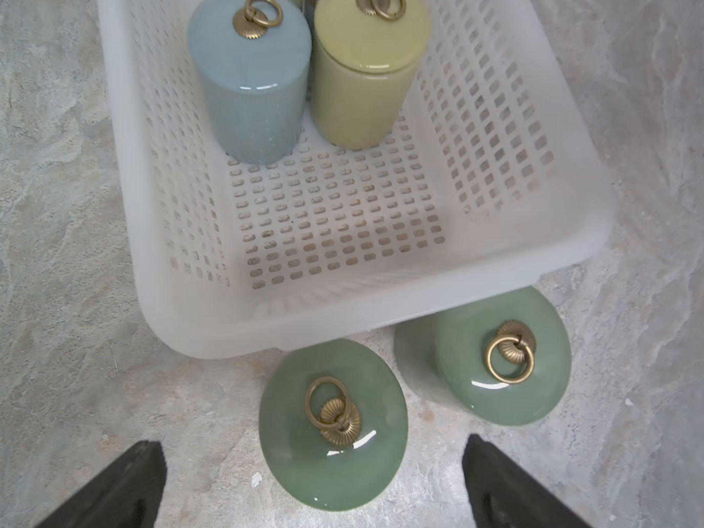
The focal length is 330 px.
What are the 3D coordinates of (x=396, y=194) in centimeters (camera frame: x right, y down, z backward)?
(3.7, -5.6, -29.3)

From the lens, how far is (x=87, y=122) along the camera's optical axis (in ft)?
0.863

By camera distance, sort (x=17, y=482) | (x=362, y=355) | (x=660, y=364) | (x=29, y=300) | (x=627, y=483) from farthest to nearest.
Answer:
(x=660, y=364) > (x=627, y=483) > (x=29, y=300) > (x=17, y=482) > (x=362, y=355)

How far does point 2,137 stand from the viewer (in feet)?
0.814

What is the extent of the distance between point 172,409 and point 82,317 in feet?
0.320

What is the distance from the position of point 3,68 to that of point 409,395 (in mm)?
440

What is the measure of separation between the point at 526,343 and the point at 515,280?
3.2 centimetres

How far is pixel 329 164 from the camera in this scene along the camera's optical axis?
0.293 metres

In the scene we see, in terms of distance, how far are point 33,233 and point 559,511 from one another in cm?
34.7

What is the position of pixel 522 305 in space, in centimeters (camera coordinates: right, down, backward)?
(9.0, 2.1, -18.7)

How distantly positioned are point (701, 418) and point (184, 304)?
40.2 centimetres

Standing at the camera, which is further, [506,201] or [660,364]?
[660,364]

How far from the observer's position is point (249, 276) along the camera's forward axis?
258 millimetres

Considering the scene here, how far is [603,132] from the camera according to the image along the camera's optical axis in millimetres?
346

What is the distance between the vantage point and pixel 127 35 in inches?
7.02

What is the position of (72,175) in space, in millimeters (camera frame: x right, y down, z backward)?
(-235, -70, -252)

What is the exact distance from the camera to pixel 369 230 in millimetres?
282

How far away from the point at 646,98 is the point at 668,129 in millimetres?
35

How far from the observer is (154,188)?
0.165 meters

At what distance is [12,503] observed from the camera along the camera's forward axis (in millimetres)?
198

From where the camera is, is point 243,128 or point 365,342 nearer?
point 243,128

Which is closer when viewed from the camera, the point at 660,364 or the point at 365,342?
the point at 365,342

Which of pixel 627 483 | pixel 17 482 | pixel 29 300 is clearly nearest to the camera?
pixel 17 482
